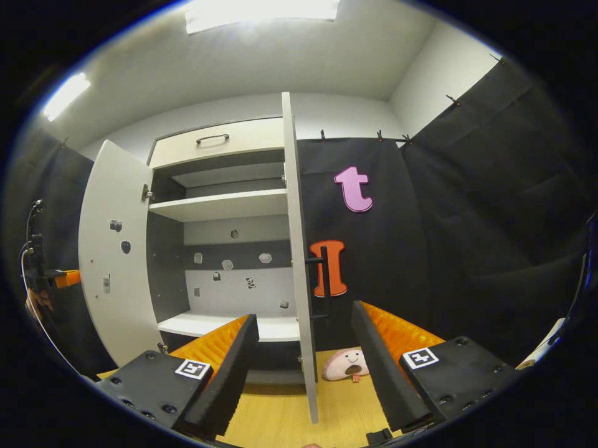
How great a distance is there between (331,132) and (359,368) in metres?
1.328

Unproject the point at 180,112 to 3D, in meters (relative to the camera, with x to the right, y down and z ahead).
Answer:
(-1.108, -1.210, 1.360)

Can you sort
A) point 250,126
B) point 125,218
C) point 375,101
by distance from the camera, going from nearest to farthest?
point 125,218
point 250,126
point 375,101

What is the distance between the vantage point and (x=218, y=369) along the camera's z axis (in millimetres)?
66

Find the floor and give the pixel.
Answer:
(277, 417)

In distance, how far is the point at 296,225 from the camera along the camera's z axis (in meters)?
0.177

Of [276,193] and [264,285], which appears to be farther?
[264,285]

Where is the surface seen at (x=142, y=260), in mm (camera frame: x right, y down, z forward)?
(-321, 83, 313)

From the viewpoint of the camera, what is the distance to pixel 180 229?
48.6cm

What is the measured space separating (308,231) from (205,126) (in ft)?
1.469

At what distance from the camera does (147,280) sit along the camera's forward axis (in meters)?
0.315

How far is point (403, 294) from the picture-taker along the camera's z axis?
540 mm

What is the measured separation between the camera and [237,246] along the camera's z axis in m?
0.510

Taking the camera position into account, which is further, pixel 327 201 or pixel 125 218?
pixel 327 201

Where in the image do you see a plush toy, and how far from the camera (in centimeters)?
(347, 364), 34.9 centimeters

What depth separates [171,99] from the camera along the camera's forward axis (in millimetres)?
1257

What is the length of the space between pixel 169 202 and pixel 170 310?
0.988 ft

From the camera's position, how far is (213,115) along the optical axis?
4.274 ft

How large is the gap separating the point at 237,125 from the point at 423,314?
0.817m
